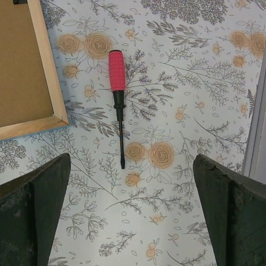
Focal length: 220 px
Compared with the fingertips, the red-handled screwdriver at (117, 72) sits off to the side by 0.02 metres to the left.
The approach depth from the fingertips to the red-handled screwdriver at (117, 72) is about 0.17 metres.
